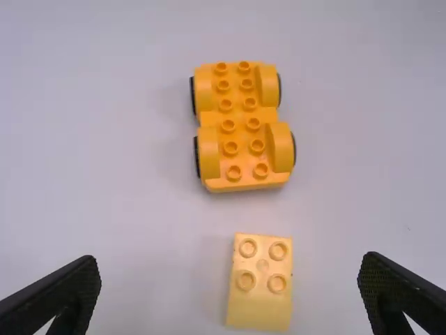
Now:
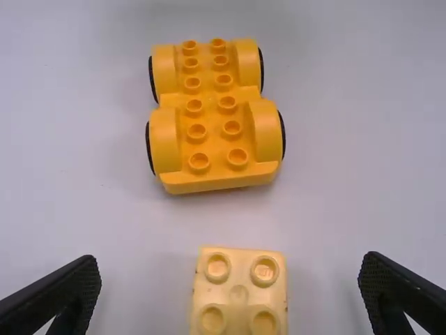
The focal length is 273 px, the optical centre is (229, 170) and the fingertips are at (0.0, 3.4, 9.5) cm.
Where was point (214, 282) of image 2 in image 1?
[246, 257]
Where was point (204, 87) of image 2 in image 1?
[234, 107]
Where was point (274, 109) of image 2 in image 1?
[288, 130]
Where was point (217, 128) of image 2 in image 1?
[245, 145]
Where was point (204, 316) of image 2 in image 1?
[240, 278]
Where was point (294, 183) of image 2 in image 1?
[300, 184]
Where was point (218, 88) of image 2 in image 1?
[245, 109]
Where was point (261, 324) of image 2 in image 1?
[276, 284]
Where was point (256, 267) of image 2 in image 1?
[273, 248]
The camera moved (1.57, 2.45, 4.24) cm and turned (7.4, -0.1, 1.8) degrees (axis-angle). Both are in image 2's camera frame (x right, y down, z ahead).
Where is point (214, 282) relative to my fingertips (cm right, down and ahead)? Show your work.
In image 1: (246, 257)
Lens distortion: small
Without the rotation = (246, 257) rotated by (-7.4, 0.1, -1.8) degrees = (251, 297)
Parallax in x = 251 - 214 = 37 px
Pixels from centre = 251 - 229 = 22 px
Depth = (focal length * move right - pixels from centre * move ahead) / parallax = (273 * 1.57 - 22 * 4.24) / 37 = (428.61 - 93.28) / 37 = 335.33 / 37 = 9.1 cm
Right of the camera = (x - centre x) * depth / focal length = (214 - 229) * 9.1 / 273 = -0.5 cm
Down from the camera = (y - centre y) * depth / focal length = (282 - 170) * 9.1 / 273 = 3.7 cm
From the fingertips = (right, down, depth) - fingertips = (-0.5, 3.7, 9.1) - (0.0, 3.4, 9.5) = (-0.5, 0.3, -0.4) cm
Would the fingertips close on that exact spot? yes
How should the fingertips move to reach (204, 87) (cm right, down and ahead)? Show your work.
In image 1: (234, 107)
Lens distortion: small
Without the rotation = (234, 107) rotated by (-7.4, 0.1, -1.8) degrees = (233, 143)
Parallax in y = 143 - 87 = 56 px
Pixels from centre = 143 - 170 = -27 px
Depth = (focal length * move down - pixels from centre * move ahead) / parallax = (273 * 2.45 - (-27) * 4.24) / 56 = (668.85 - (-114.48)) / 56 = 783.33 / 56 = 14.0 cm
Right of the camera = (x - centre x) * depth / focal length = (204 - 229) * 14.0 / 273 = -1.3 cm
Down from the camera = (y - centre y) * depth / focal length = (87 - 170) * 14.0 / 273 = -4.3 cm
From the fingertips = (right, down, depth) - fingertips = (-1.3, -4.3, 14.0) - (0.0, 3.4, 9.5) = (-1.3, -7.7, 4.5) cm
Would the fingertips close on that exact spot? no
